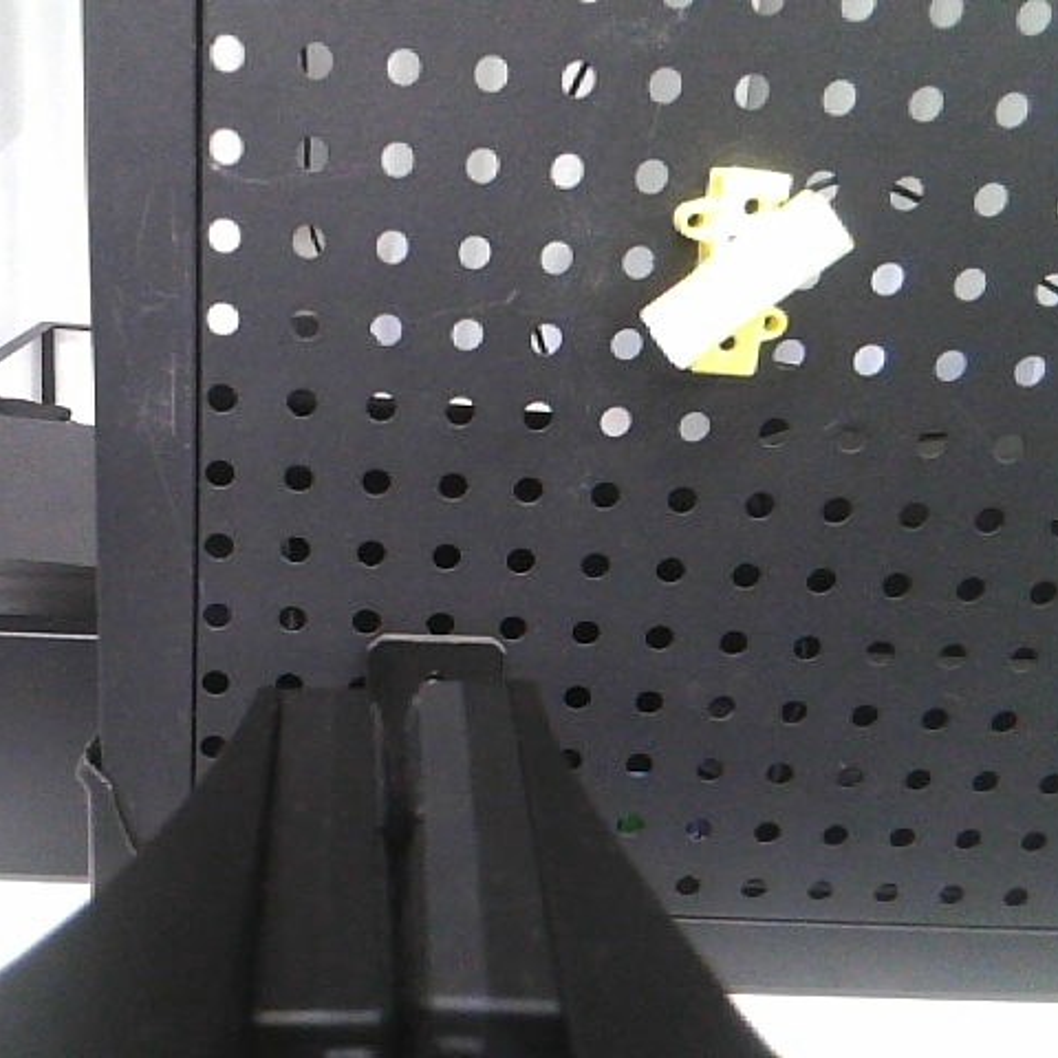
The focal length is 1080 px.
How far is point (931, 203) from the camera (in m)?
0.202
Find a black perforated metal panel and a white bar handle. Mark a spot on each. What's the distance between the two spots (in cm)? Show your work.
Black perforated metal panel: at (142, 331), depth ~ 20.8 cm
White bar handle: at (743, 278), depth ~ 19.3 cm
Difference across the image ~ 11.0 cm
Depth difference = 20.8 - 19.3 = 1.5 cm
Distance = sqrt(difference across the image**2 + depth difference**2) = sqrt(11.0**2 + 1.5**2) = 11.1 cm
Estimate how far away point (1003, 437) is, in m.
0.217
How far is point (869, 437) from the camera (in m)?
0.216
